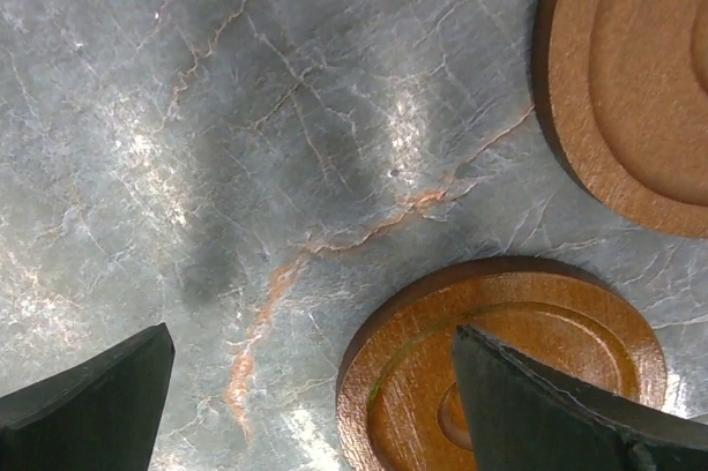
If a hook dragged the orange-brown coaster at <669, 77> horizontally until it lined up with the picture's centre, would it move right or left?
left
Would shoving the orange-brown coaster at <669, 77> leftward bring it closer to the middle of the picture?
yes
